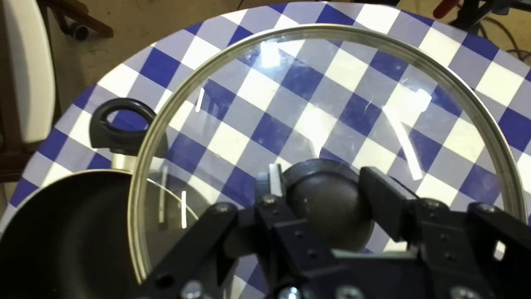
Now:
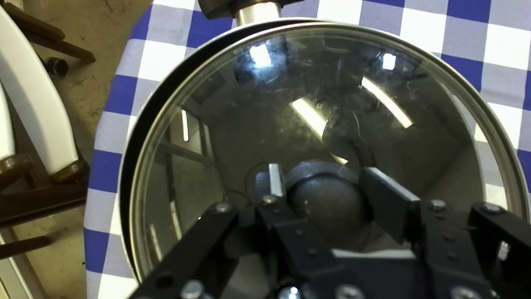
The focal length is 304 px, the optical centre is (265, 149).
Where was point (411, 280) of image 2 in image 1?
on the gripper
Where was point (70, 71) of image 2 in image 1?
[88, 38]
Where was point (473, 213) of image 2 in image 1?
on the gripper
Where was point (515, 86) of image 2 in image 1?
hidden
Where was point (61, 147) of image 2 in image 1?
[39, 124]
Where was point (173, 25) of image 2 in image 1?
hidden
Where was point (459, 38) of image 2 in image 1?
hidden
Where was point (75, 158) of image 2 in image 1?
[48, 136]
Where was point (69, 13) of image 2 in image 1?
out of view
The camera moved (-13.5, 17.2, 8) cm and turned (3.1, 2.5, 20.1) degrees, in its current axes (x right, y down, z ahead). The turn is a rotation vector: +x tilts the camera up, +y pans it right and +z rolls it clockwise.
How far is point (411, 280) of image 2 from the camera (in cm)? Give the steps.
In image 1: it moves with the camera, so can't triangulate
Estimated depth ≈ 8.8 cm
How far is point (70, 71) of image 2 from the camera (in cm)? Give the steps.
In image 1: (88, 38)
Lens distortion: small
With the camera's turn undone = (88, 38) rotated by (-3.1, -2.5, -20.1) degrees = (47, 123)
Parallax in y = 123 - 71 = 52 px
Pixels from centre = 123 - 149 = -26 px
Depth = (focal length · move down - pixels from centre · move ahead) / parallax = (304 · 17.2 - (-26) · 8) / 52 = (5228.8 - (-208)) / 52 = 5436.8 / 52 = 104.6 cm
